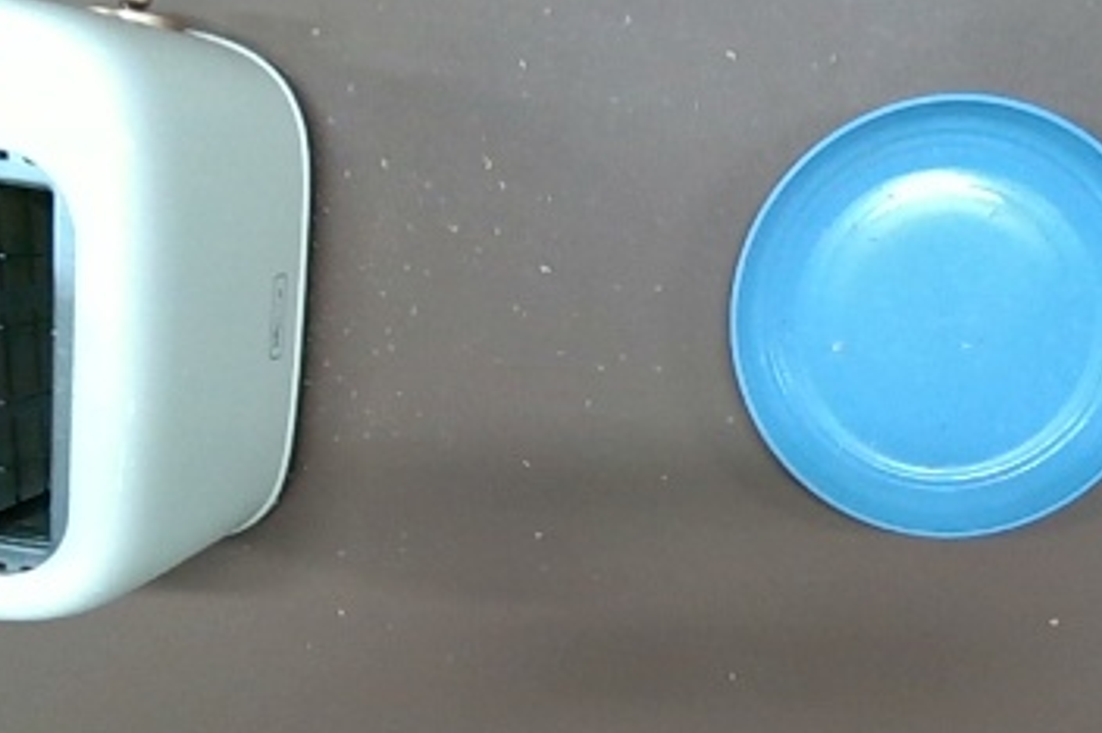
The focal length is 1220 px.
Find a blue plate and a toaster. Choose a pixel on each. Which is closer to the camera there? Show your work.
Blue plate: at (953, 314), depth ≈ 55.7 cm
Toaster: at (104, 161), depth ≈ 40.7 cm
Depths: 40.7 < 55.7
Closer: toaster
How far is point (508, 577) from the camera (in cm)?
60.0
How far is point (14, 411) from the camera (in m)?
0.444
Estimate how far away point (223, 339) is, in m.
0.482
